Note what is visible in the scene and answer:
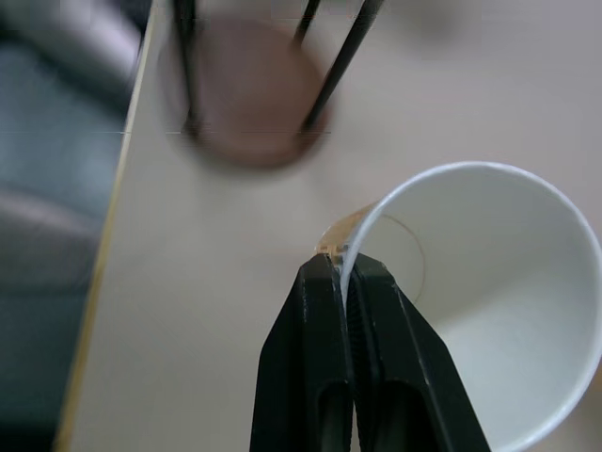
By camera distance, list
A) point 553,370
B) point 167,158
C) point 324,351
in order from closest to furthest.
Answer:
point 324,351
point 553,370
point 167,158

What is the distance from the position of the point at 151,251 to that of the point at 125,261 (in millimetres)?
14

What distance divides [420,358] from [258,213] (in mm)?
159

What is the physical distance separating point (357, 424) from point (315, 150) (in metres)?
0.179

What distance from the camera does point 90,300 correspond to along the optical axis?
0.610 ft

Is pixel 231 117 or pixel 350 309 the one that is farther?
pixel 231 117

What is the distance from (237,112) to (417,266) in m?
0.132

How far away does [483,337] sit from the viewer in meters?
0.114

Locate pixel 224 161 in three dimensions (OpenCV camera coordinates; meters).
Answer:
(-0.041, -0.037, 0.211)

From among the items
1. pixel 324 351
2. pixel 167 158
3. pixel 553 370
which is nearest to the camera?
pixel 324 351

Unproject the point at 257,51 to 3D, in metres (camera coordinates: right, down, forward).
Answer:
(-0.023, -0.105, 0.221)

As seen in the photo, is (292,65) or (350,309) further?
(292,65)

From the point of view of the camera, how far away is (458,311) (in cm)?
13.2

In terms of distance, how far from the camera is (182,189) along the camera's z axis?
0.203 meters

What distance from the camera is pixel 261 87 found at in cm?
21.8

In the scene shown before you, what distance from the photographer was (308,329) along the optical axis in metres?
0.064

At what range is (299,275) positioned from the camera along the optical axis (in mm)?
76

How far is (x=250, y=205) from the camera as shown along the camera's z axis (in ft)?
0.691

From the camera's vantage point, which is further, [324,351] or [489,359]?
[489,359]

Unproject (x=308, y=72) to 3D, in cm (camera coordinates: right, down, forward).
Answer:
(0.7, -9.4, 22.8)

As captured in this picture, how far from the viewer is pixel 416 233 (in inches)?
5.53

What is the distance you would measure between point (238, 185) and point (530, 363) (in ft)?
0.525
